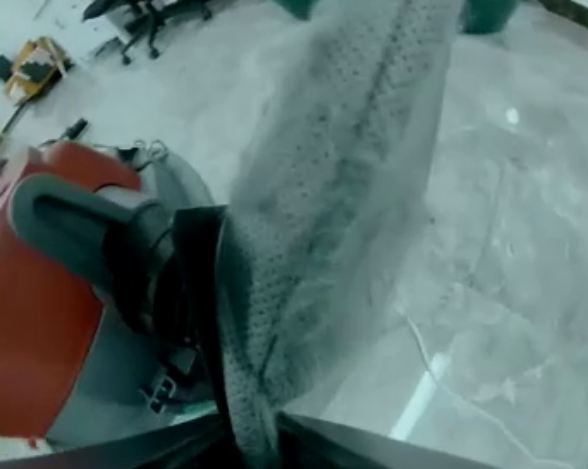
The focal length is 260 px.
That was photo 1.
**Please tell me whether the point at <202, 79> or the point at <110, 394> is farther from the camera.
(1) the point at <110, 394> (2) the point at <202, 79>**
(2) the point at <202, 79>

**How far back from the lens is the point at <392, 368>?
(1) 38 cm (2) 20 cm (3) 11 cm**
(1) 38 cm

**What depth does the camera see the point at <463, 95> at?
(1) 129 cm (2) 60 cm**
(2) 60 cm

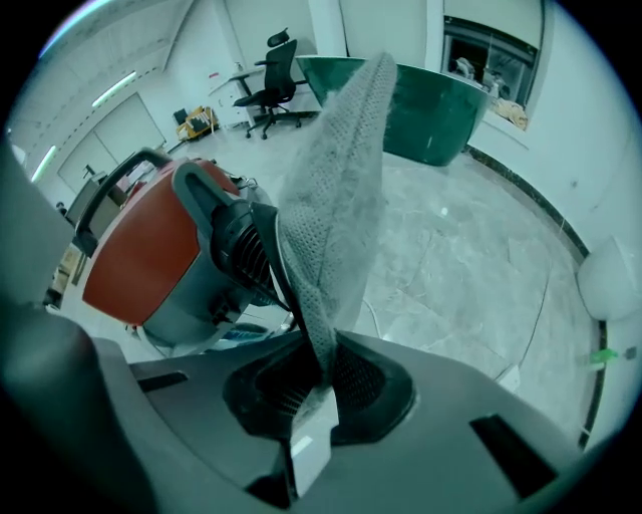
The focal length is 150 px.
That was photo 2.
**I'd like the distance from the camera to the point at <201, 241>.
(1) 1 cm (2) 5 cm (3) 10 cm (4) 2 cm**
(3) 10 cm

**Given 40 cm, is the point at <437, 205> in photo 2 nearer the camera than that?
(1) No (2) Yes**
(1) No

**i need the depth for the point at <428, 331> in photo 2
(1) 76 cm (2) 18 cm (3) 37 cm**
(3) 37 cm

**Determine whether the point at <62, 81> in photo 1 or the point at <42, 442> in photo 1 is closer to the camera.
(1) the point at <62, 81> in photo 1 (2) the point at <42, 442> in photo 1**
(2) the point at <42, 442> in photo 1

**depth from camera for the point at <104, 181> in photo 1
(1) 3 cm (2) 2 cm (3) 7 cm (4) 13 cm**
(4) 13 cm

